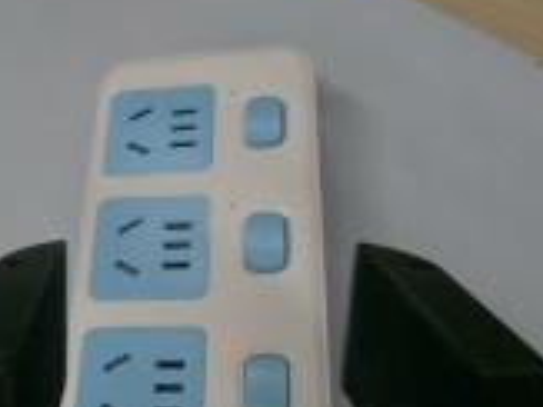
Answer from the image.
<question>Guess how far the point at <294, 371> is from the lens. Answer in inches. Roughly is fine. Tell me briefly.</question>
<answer>I'd estimate 7 in.</answer>
<question>What's the range from the camera to the point at <128, 328> in inches? Roughly is fine. Tell me briefly.</question>
<answer>Somewhere near 8 in.</answer>
<question>Need the farther of the point at <371, 158> and the point at <278, 268> from the camera. Tell me briefly.</question>
<answer>The point at <371, 158>, it's more distant.</answer>
<question>What is the distance between the camera and the point at <161, 131> in inches? Roughly is fine. Tell me briefly.</question>
<answer>9 in from the camera.</answer>
<question>Can you tell how far the point at <284, 128> is from the camera in inches? Roughly is fine. Tell me briefly.</question>
<answer>Depth: 9 in.</answer>
<question>Estimate depth: the point at <231, 148>. Answer in inches. Roughly is fine. Tell me briefly.</question>
<answer>About 9 in from the camera.</answer>
